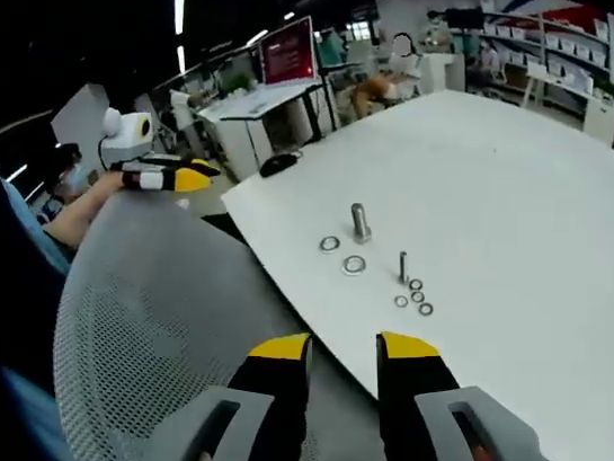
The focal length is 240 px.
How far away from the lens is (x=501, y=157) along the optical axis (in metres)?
0.433

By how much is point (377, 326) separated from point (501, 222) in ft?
0.933

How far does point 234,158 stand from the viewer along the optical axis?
2.409 metres

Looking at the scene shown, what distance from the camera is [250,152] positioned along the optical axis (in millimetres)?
2388

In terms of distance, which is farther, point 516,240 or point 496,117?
point 496,117

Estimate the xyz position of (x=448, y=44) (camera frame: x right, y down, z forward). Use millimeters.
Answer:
(2246, -3152, 2530)

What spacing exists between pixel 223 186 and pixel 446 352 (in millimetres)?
2859

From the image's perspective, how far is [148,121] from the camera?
0.267 metres

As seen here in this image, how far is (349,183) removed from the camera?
1.704 feet

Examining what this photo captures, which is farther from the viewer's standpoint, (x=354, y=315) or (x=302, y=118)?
(x=302, y=118)

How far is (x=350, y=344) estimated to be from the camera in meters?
0.272

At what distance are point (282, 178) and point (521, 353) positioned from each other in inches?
24.73

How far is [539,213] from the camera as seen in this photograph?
0.949 ft

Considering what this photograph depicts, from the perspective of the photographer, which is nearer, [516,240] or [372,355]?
[372,355]

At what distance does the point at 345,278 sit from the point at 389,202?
18.5 centimetres

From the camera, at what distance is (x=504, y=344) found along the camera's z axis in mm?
191

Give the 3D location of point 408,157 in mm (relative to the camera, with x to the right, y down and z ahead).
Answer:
(248, -183, 534)
